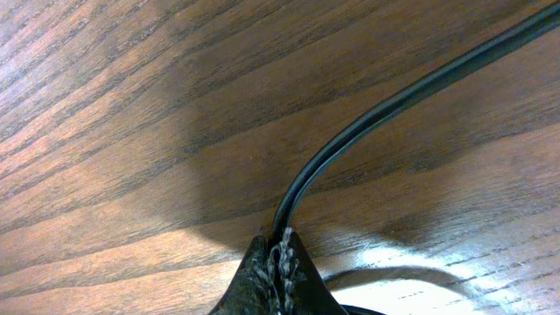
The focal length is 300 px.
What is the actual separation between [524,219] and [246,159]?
78mm

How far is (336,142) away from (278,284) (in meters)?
0.042

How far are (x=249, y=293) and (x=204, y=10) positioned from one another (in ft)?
0.250

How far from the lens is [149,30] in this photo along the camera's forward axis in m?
0.091

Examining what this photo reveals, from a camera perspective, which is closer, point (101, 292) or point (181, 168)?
point (181, 168)

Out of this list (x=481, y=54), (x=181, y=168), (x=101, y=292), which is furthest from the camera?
(x=101, y=292)

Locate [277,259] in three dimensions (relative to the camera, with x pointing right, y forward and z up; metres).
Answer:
(-0.001, 0.078, -0.026)

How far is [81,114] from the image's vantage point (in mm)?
104

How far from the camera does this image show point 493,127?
7.9 cm

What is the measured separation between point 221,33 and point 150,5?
0.080 feet

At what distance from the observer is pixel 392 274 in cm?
9.3

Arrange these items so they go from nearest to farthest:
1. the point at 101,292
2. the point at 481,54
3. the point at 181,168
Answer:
the point at 481,54 → the point at 181,168 → the point at 101,292

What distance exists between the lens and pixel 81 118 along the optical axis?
0.104 metres

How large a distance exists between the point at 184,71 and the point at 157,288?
0.081 m

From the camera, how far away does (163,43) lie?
0.092 metres

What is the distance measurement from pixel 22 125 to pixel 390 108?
0.130 metres

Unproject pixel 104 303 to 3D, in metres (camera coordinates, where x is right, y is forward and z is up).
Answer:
(-0.073, 0.122, -0.060)

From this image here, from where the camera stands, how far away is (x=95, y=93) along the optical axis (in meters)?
0.100

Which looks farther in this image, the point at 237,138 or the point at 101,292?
the point at 101,292

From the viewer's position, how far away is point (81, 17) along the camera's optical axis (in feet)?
0.313

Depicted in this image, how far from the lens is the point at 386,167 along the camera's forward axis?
0.087 m

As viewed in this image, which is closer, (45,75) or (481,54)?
(481,54)

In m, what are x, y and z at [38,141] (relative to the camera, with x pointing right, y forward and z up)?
(-0.091, 0.110, 0.006)
